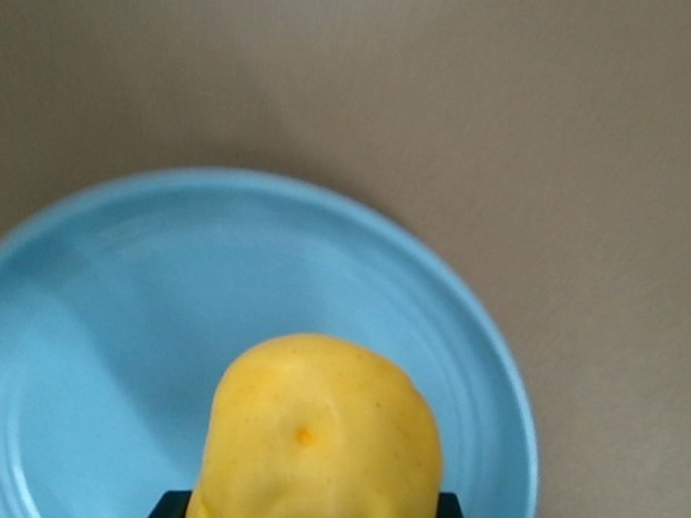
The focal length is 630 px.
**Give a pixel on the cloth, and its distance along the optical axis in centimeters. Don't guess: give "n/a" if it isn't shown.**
n/a

**Locate the plate and estimate the distance from the camera (centimeters). Don't guess: give "n/a" if it isn't shown.**
(94, 375), 21 centimetres

